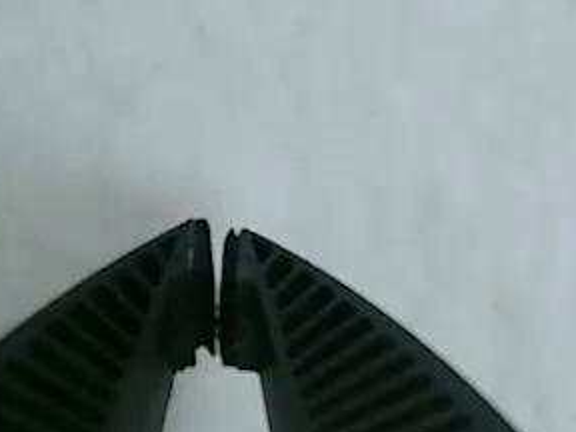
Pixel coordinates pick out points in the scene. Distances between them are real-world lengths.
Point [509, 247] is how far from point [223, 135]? About 45 mm.
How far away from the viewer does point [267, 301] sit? About 107 mm.
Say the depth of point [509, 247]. About 133 mm.
